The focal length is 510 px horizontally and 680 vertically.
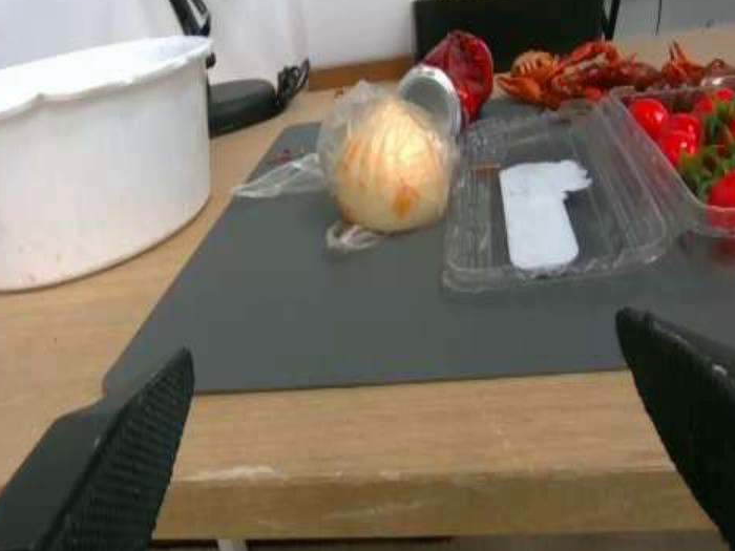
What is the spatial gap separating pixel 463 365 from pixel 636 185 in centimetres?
13.8

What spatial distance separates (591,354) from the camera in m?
0.20

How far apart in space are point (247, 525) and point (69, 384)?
0.12 m

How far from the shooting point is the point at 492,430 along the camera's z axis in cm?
18.1

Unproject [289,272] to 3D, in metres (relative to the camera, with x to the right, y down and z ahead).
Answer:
(-0.045, -0.001, 0.297)

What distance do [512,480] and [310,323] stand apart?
117 millimetres

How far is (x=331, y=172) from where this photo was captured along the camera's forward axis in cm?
32.3

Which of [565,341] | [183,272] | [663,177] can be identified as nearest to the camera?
[565,341]

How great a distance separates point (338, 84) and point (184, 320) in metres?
0.52

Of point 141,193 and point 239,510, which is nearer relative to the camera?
point 239,510

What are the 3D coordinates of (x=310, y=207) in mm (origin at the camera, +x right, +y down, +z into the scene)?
(-41, -36, 368)

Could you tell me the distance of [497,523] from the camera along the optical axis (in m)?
0.17

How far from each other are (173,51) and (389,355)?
0.33m

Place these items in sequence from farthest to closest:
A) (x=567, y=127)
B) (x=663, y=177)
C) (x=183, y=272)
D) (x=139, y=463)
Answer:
(x=567, y=127) > (x=183, y=272) > (x=663, y=177) > (x=139, y=463)

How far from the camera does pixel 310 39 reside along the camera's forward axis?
0.73m

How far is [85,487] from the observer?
7.3cm

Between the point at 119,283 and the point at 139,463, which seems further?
the point at 119,283

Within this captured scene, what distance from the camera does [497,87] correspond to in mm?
576

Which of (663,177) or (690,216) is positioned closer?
(690,216)

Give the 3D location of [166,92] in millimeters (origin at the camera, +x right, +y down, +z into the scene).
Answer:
(-129, -88, 329)

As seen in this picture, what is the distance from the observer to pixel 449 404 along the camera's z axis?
19.4 centimetres

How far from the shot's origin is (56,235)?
0.31m

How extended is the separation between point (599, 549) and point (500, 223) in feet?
3.06
